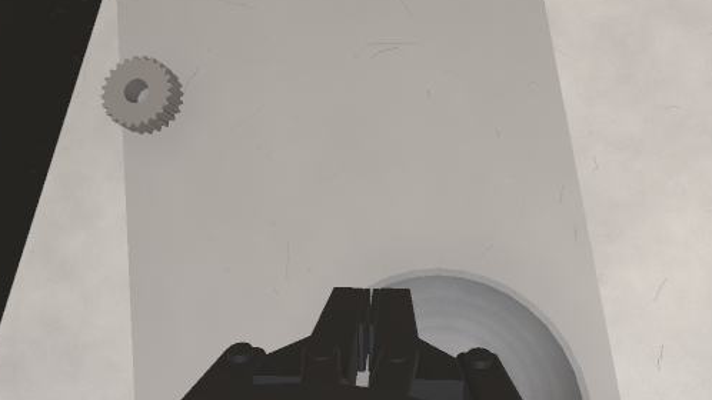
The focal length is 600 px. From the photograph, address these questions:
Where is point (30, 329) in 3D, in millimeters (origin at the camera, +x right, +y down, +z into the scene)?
(-169, 68, 325)

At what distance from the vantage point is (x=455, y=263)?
29.1 centimetres

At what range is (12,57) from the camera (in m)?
0.654

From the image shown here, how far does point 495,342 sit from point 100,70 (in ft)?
0.846

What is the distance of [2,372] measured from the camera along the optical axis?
0.323 m

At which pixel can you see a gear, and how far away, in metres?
[130, 89], 0.329 metres

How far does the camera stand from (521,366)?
268 millimetres

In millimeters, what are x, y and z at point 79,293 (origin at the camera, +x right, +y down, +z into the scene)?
(-144, 49, 324)

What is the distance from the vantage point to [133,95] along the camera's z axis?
33.3 centimetres

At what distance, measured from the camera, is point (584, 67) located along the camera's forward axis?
0.297m

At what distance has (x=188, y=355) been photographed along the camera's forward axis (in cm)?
30.7

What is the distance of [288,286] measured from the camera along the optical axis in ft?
0.997

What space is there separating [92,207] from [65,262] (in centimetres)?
3.2
